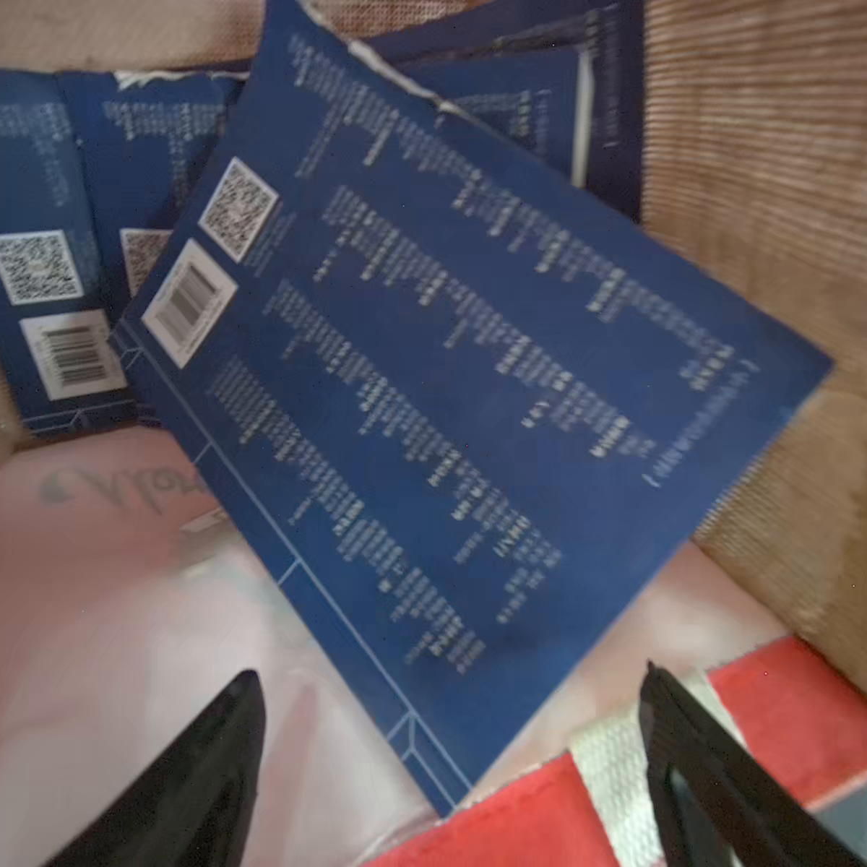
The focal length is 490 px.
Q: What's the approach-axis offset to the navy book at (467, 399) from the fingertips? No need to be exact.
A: Approx. 6 cm
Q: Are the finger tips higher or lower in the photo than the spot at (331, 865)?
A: Higher
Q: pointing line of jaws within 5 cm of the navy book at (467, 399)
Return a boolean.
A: True
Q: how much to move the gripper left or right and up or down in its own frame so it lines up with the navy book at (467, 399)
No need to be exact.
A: 1 cm right, 3 cm up
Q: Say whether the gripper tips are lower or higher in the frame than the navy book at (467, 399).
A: Lower
